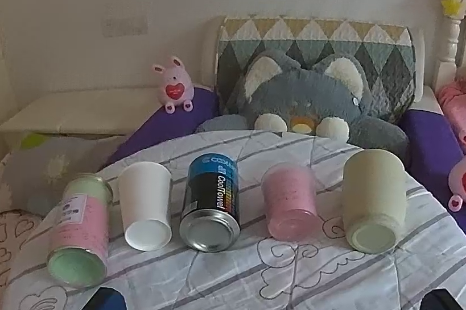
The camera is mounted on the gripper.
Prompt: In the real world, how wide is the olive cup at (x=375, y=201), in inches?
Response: Somewhere near 3 in.

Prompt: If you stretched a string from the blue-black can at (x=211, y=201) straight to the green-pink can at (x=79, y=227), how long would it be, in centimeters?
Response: roughly 14 cm

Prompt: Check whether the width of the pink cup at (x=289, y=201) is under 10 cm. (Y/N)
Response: Y

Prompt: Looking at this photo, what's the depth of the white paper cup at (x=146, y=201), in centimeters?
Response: Approximately 36 cm.

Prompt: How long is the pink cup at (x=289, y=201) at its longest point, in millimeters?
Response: Maybe 87 mm.

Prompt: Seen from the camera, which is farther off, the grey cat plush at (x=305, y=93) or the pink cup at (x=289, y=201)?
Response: I think the grey cat plush.

